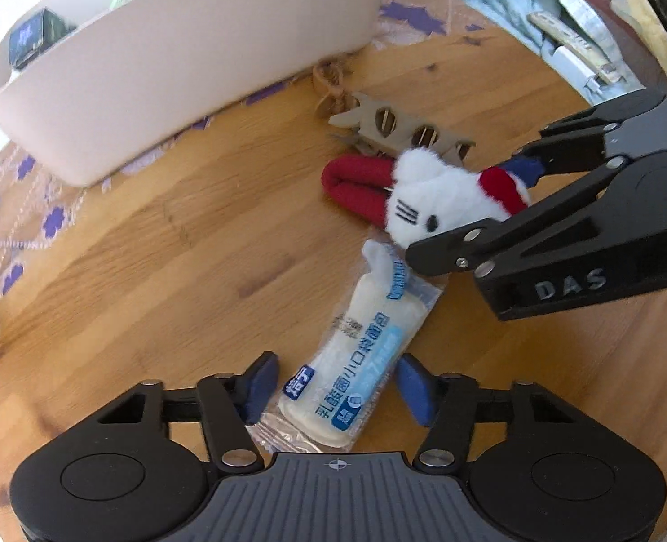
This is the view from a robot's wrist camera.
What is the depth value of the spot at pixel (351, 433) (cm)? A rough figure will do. 13
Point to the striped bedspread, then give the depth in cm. Not in view
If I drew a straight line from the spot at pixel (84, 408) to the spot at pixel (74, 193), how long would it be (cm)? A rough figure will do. 15
